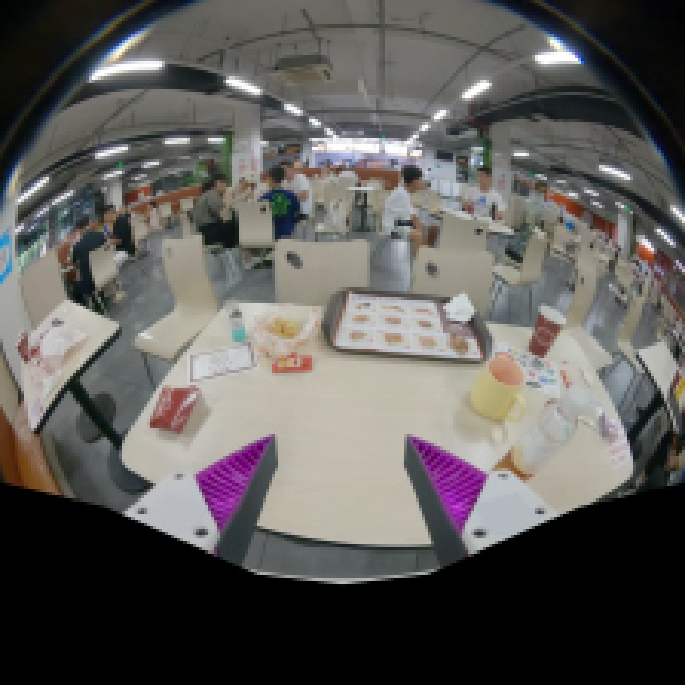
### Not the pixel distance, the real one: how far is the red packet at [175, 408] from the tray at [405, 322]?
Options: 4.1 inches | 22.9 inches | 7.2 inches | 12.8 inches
22.9 inches

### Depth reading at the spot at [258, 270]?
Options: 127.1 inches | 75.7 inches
127.1 inches

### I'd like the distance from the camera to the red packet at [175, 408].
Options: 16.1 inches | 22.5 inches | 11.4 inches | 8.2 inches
16.1 inches

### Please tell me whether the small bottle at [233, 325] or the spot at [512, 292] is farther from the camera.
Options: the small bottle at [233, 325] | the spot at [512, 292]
the spot at [512, 292]

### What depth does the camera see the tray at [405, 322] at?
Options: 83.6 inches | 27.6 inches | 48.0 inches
27.6 inches

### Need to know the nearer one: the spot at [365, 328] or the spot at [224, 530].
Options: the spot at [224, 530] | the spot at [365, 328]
the spot at [224, 530]

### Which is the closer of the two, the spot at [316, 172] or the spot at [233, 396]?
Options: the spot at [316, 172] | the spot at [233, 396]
the spot at [233, 396]

